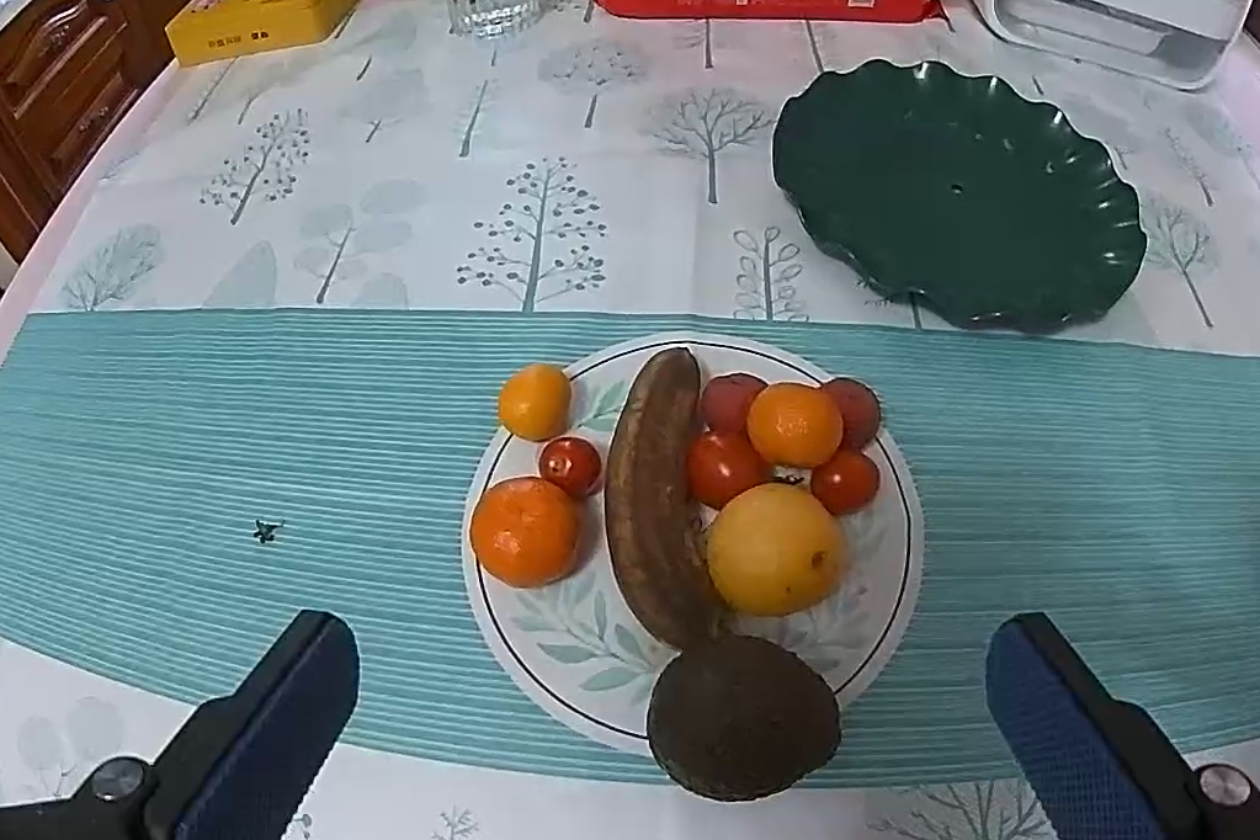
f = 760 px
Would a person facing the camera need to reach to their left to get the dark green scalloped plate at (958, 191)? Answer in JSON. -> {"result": "yes"}
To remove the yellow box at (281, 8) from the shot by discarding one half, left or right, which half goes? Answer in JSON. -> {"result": "left"}
